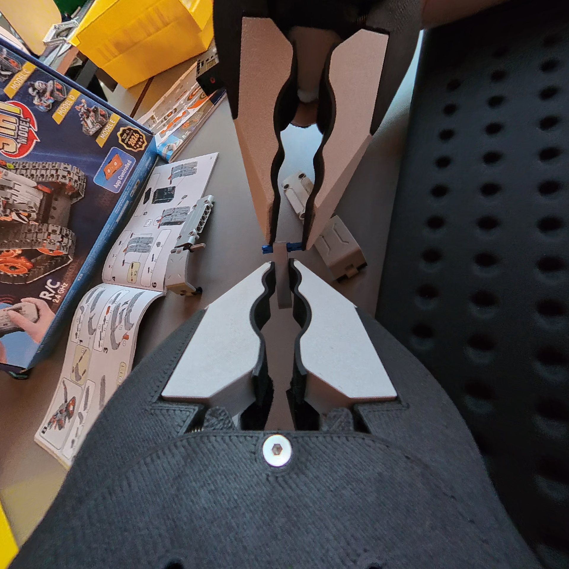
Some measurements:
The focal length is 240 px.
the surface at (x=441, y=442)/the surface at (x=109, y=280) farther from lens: the surface at (x=109, y=280)
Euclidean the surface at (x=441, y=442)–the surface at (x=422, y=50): 272 millimetres
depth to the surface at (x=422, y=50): 191 millimetres
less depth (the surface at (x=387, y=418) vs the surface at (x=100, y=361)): the surface at (x=387, y=418)
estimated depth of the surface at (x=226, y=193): 265 millimetres
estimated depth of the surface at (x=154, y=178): 341 millimetres
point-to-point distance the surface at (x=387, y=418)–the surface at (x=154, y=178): 398 millimetres
